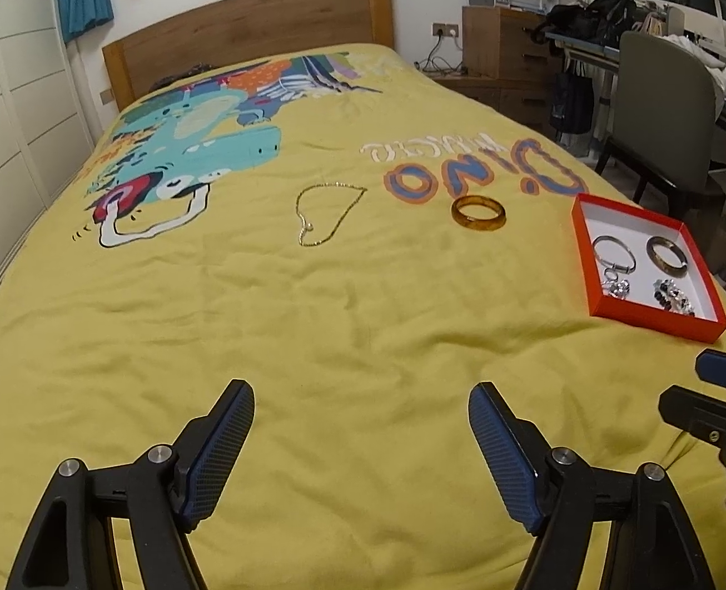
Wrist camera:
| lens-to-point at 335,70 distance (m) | 1.168 |
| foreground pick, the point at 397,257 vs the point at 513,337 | point at 513,337 |
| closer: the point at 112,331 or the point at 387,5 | point at 112,331 |
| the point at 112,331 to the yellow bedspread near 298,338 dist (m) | 0.247 |
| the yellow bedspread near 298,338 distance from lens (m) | 0.313 |
